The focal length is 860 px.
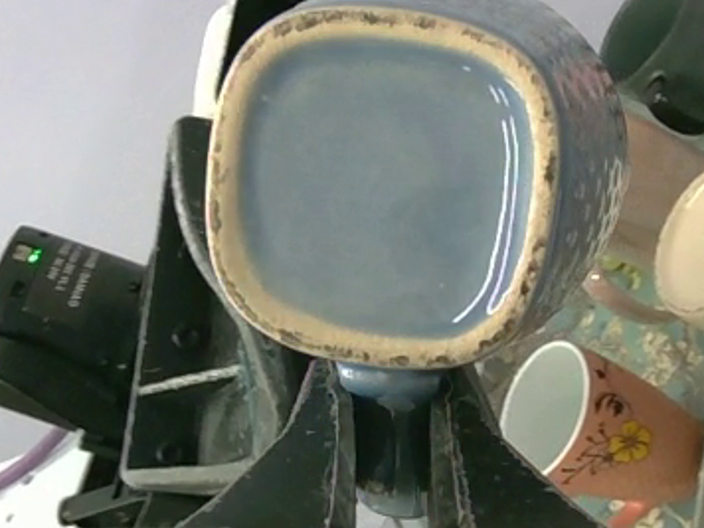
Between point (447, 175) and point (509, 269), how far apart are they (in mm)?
13

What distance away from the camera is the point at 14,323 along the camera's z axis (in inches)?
11.55

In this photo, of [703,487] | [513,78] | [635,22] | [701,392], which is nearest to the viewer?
[513,78]

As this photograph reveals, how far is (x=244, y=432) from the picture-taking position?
19.0 cm

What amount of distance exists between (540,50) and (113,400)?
0.245 m

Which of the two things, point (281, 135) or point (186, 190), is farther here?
point (186, 190)

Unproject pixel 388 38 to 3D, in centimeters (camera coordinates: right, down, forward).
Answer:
(0.4, -2.6, 9.8)

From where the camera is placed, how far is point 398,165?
10.0 cm

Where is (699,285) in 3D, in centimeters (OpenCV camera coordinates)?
(14.1, 0.9, 33.8)

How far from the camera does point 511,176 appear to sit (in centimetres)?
9.7

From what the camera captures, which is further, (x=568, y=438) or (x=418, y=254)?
(x=568, y=438)

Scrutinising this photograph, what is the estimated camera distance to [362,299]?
10.4 centimetres

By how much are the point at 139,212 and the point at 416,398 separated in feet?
2.224

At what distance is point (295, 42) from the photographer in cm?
10.0

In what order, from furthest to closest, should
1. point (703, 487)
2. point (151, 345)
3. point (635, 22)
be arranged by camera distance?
point (635, 22)
point (703, 487)
point (151, 345)

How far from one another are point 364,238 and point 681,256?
11.42 inches

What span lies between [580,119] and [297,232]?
0.036 meters

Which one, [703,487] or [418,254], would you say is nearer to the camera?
[418,254]

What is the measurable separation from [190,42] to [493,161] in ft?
2.255

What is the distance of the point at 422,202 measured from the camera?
0.100 m

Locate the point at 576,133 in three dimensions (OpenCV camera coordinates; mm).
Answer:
(26, -15, 98)

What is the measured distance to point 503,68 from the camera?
95 mm

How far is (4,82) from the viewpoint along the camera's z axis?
724mm
